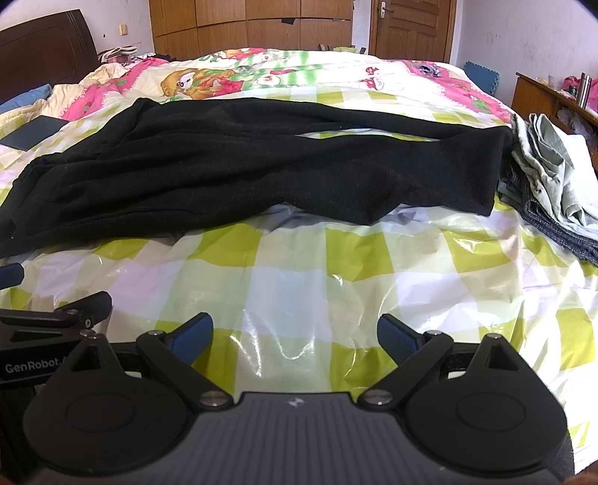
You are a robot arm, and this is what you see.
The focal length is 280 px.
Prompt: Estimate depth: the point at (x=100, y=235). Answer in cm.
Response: Maybe 22.0cm.

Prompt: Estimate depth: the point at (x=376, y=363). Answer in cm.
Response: Maybe 15.1cm.

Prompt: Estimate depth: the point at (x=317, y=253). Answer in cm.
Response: Maybe 22.0cm.

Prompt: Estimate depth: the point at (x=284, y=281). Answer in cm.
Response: Maybe 19.4cm.

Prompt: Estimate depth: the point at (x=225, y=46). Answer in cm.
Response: Maybe 178.1cm.

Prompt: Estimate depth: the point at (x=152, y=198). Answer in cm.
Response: Maybe 26.7cm.

